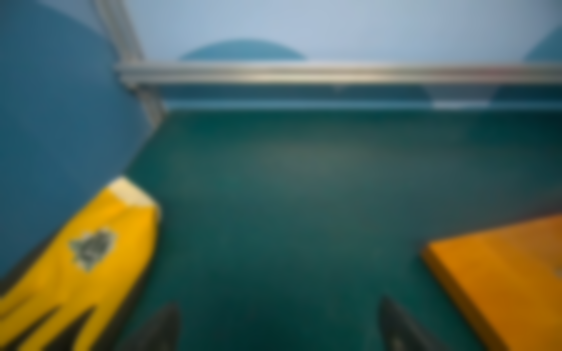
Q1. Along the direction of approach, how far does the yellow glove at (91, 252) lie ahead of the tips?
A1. Estimated 8.1 cm.

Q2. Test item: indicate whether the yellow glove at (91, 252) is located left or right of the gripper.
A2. Going by the photo, left.

